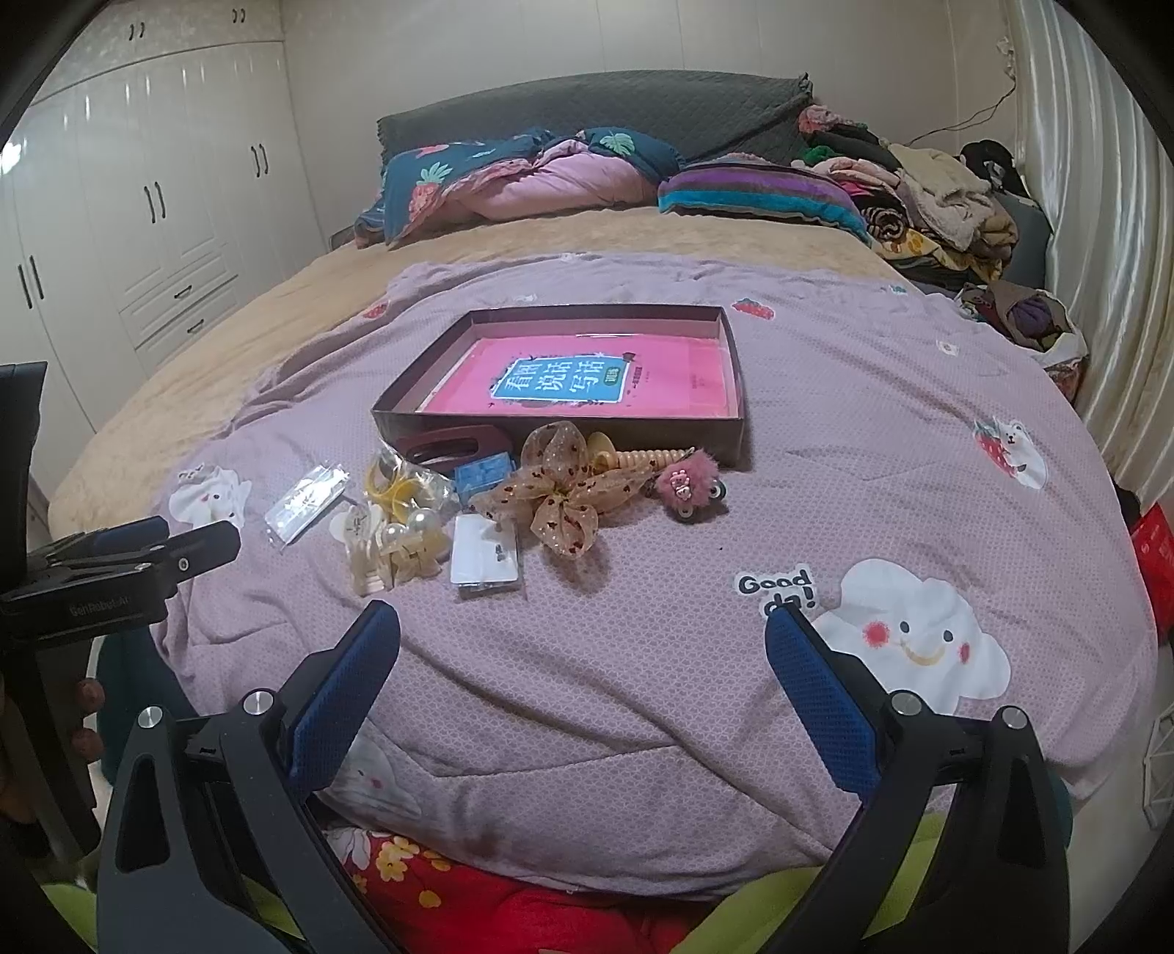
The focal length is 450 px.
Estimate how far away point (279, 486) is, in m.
0.350
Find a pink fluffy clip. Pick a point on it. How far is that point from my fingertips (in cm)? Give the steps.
Where the fingertips would meet: at (587, 606), depth ≈ 12.9 cm
Pink fluffy clip: at (687, 485), depth ≈ 27.5 cm
Ahead = object depth − fingertip depth = 27.5 − 12.9 = 14.6 cm
Right of the fingertips ≈ 6.3 cm
Down from the fingertips ≈ -3.4 cm
Straight-line distance = √(ahead² + right² + down²) = √(14.6² + 6.3² + (-3.4)²) = 16.3 cm
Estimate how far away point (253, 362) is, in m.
0.654
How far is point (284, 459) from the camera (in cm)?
37.7
